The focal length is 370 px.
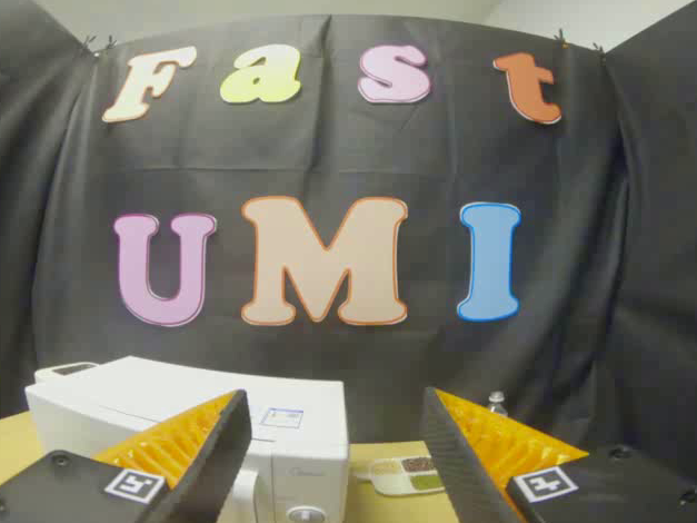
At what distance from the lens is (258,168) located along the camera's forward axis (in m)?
0.900

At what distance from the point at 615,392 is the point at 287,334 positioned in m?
0.925

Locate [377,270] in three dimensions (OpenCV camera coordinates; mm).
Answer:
(70, 26, 867)

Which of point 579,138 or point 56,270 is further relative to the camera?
point 579,138

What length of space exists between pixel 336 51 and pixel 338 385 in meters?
1.077

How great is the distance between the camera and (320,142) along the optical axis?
0.923 meters

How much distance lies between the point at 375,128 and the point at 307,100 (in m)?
0.220

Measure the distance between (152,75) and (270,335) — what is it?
946 mm

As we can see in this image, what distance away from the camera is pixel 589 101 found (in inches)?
35.76

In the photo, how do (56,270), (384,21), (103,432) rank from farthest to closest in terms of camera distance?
1. (384,21)
2. (56,270)
3. (103,432)

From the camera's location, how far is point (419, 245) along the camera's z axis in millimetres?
875

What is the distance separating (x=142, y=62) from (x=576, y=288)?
4.948ft

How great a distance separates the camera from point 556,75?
3.122 ft

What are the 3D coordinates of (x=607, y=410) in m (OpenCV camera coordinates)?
(0.734, 0.491, 0.741)

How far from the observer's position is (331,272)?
868 millimetres

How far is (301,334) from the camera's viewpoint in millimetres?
847

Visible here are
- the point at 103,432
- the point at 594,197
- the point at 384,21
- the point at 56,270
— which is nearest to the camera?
the point at 103,432

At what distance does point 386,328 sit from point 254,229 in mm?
427

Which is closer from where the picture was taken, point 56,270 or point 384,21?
point 56,270

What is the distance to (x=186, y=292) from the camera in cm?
83.8

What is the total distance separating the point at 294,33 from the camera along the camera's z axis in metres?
0.965

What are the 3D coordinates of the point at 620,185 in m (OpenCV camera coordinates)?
(0.834, -0.248, 0.844)

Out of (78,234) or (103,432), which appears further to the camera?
(78,234)
